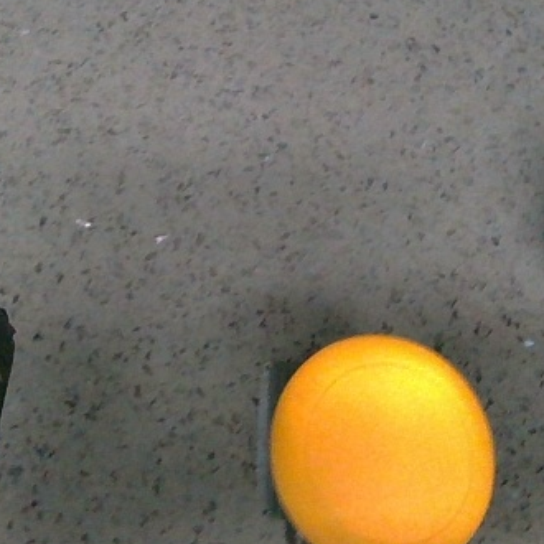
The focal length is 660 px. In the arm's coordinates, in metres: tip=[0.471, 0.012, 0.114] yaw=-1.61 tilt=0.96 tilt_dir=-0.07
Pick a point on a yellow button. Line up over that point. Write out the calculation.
Yellow button: pixel (383, 447)
Spot straight below the gripper: (230, 388)
Offset right in the image ≈ 0.019 m
Offset up in the image ≈ -0.018 m
Image right, in the arm's axes = (cos(yaw), sin(yaw)) = (cos(-1.61), sin(-1.61)) = (-0.039, -0.999)
Image up, in the arm's axes = (-sin(yaw), cos(yaw)) = (0.999, -0.039)
Move = offset right × image right + offset up × image up = 0.019 × (-0.039, -0.999) + (-0.018) × (0.999, -0.039) = (-0.019, -0.018) m
Goal = tip + move = (0.471, 0.012) + (-0.019, -0.018) = (0.452, -0.006) m
Length of the move = √((-0.019)² + (-0.018)²) = 0.026 m
Lined up before moving (within 0.02 m)? 0.026 ≥ 0.02, so no
